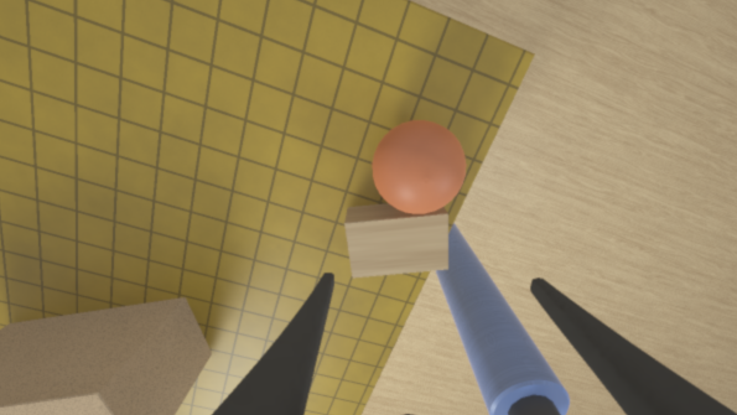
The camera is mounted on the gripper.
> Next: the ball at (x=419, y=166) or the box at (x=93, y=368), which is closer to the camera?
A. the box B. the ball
B
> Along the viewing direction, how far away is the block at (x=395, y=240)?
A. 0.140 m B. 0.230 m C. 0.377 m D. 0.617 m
B
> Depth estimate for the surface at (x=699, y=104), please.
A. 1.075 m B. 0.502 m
A
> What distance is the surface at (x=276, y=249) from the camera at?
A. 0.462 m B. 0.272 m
B
